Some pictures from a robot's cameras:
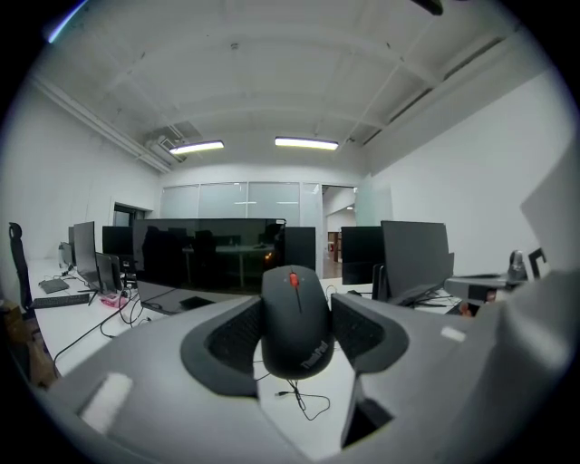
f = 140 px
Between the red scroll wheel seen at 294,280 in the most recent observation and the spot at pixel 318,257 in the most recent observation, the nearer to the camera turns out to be the red scroll wheel seen at 294,280 in the most recent observation.
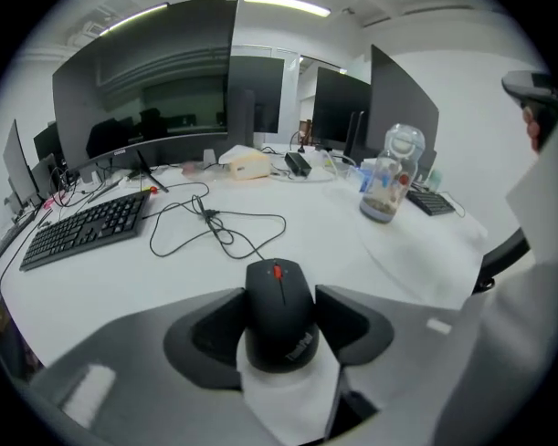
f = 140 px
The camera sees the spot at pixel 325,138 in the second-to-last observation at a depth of 2.83 metres.
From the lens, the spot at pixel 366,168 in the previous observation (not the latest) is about 3.02 metres away.
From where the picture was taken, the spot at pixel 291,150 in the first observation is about 2.85 metres away.
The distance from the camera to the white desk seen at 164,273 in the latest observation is 0.12 metres.
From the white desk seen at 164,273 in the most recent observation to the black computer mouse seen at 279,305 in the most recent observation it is 0.13 metres.
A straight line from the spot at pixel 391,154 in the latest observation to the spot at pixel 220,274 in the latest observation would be 0.30 metres long.
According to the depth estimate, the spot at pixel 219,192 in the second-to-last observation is 2.69 metres from the camera.
